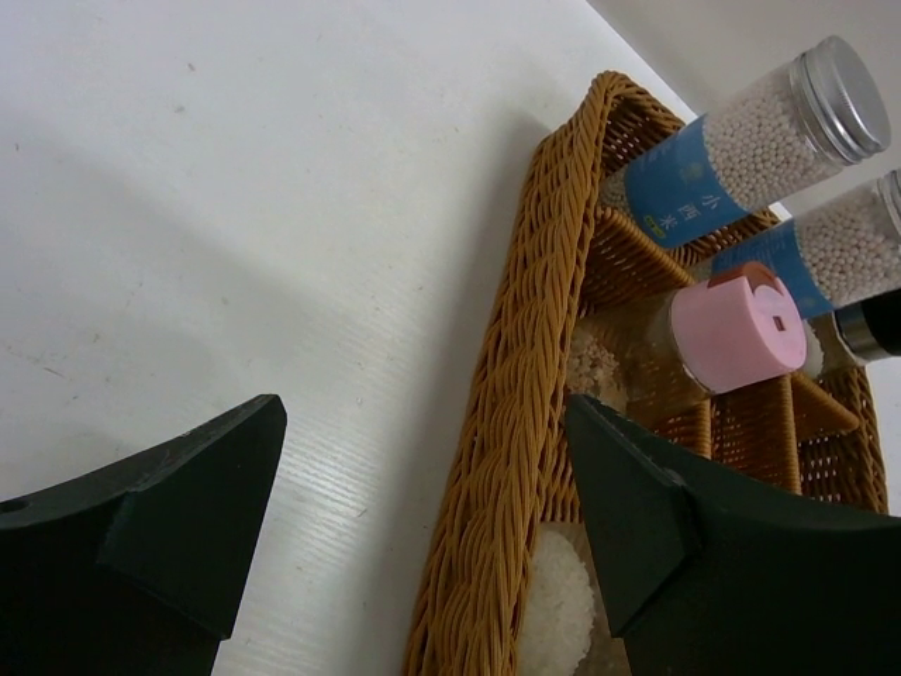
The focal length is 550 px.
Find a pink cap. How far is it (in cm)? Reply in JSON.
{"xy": [736, 323], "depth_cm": 20.8}
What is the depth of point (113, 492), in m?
0.081
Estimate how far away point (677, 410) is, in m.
0.251
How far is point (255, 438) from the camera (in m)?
0.129
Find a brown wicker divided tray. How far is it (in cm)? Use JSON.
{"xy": [790, 433], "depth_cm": 31.5}
